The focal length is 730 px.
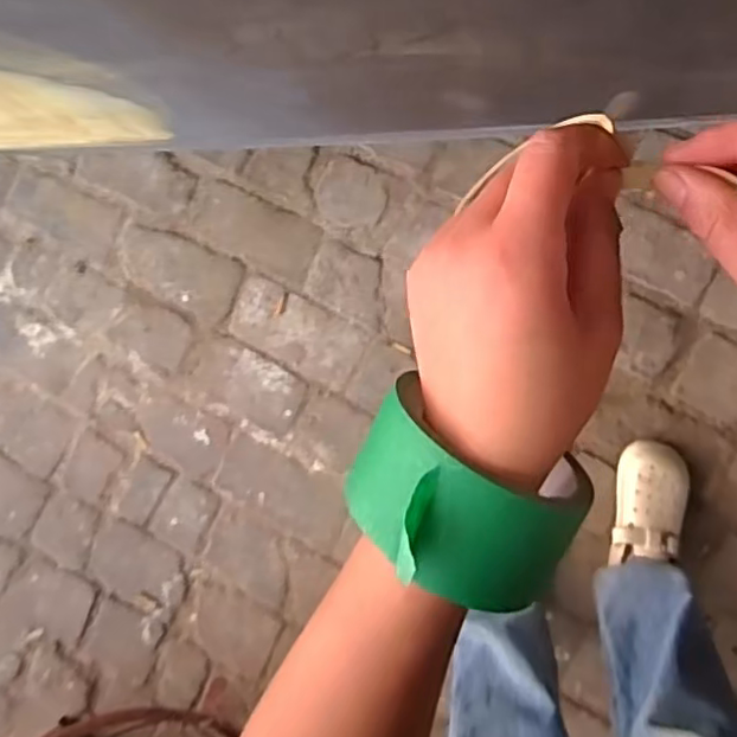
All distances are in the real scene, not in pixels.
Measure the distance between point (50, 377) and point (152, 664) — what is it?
1.751ft

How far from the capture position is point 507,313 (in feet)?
0.77

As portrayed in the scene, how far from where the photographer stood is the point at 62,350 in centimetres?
141.4

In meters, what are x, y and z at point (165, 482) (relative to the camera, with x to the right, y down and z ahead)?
(-0.349, 0.181, 1.389)

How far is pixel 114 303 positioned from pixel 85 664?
24.77 inches

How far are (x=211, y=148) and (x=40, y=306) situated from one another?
1.481ft

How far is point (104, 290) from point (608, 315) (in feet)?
4.19

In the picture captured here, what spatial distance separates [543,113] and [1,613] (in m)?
1.35

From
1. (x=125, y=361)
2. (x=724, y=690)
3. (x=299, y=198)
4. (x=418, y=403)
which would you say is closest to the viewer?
(x=418, y=403)

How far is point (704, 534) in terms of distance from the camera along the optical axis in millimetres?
1174

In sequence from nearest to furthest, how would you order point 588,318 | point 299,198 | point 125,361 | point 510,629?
point 588,318 → point 510,629 → point 299,198 → point 125,361

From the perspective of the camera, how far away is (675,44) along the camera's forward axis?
113.9cm

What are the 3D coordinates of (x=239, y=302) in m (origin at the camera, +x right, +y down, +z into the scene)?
(-0.224, -0.128, 1.319)

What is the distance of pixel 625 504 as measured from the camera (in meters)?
1.13

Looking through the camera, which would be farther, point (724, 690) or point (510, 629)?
point (510, 629)

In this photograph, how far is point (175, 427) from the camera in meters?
1.38

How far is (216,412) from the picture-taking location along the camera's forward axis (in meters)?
1.36

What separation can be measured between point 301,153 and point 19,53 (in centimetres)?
78.9

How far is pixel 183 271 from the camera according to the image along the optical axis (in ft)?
4.41

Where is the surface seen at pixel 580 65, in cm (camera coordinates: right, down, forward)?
(38.3, -55.1, 121.2)

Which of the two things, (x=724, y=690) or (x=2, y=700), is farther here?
(x=2, y=700)

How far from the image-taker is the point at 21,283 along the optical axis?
4.732 ft

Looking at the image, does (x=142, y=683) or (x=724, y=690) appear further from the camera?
(x=142, y=683)
